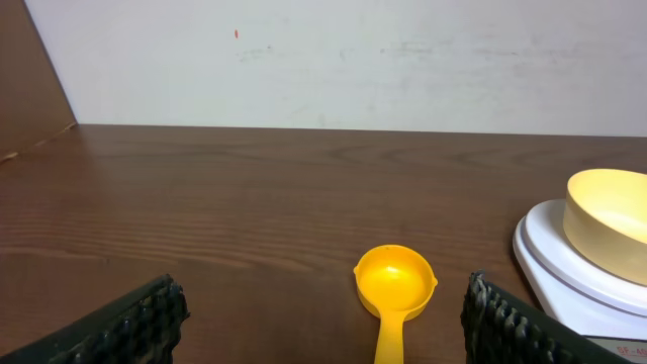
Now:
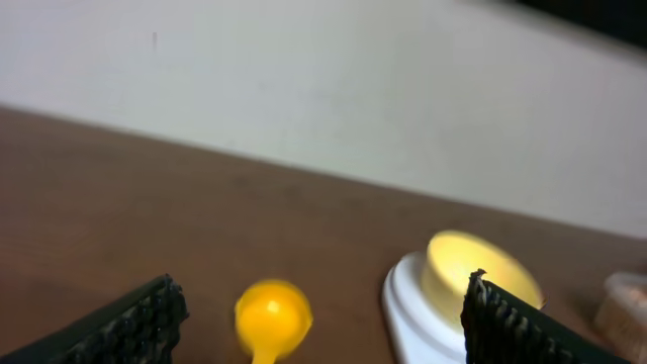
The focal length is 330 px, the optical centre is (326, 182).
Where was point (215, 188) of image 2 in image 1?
[314, 165]
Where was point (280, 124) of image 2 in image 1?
[366, 91]
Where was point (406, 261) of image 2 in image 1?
[537, 209]
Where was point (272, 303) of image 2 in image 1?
[390, 267]
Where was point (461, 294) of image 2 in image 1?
[625, 235]
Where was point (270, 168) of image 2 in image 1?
[364, 138]
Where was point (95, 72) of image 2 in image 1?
[194, 80]
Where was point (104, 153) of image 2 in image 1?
[214, 150]
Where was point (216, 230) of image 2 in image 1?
[322, 203]
